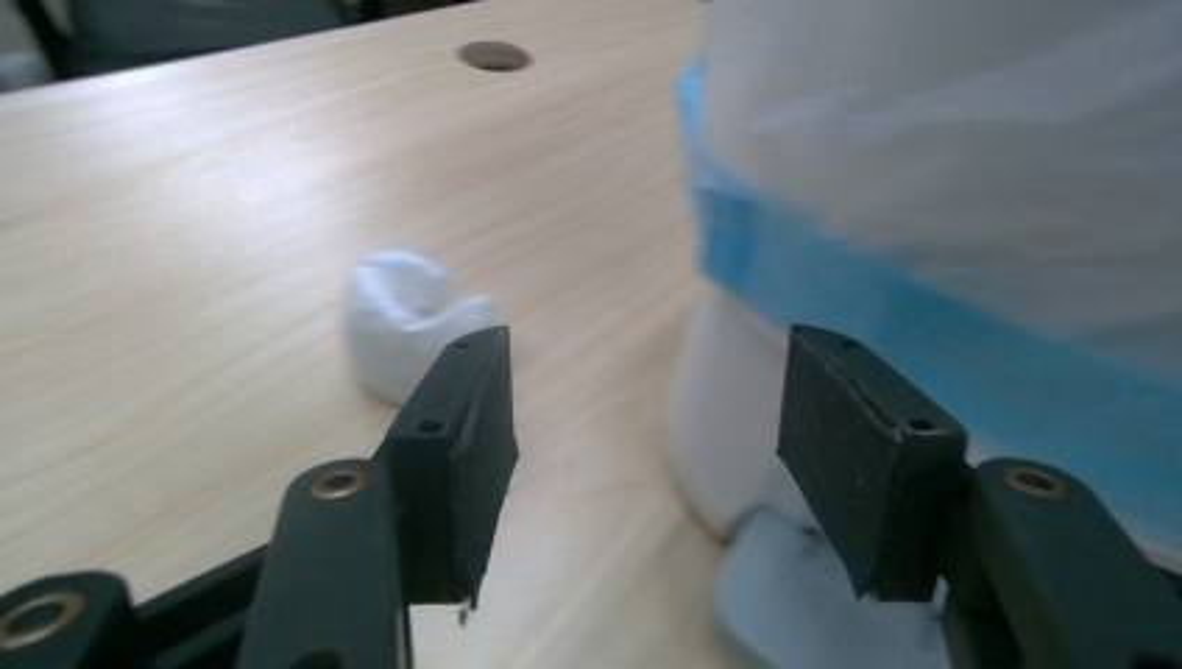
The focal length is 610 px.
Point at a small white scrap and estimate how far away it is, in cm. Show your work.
Position in the image: (405, 321)
Edges: (350, 357), (449, 276)
Size in pixels = √((449 - 350)² + (357 - 276)²) = 128 px
Actual size ≈ 4.2 cm
Distance = focal length · actual size / size in pixels = 610 · 4.2 / 128 = 20.0 cm
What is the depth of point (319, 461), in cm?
19.5
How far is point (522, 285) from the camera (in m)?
0.26
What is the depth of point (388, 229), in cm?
27.7
